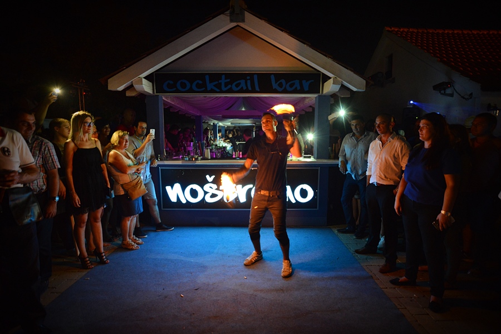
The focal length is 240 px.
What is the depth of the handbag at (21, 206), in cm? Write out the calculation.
Opposite edges: (19, 186), (28, 223)
True size ≈ 29.0 cm
Apparent size = √((28 − 19)² + (223 − 186)²) = 38 px
Depth = focal length × true size ÷ apparent size = 240 × 29.0 ÷ 38 = 183.2 cm
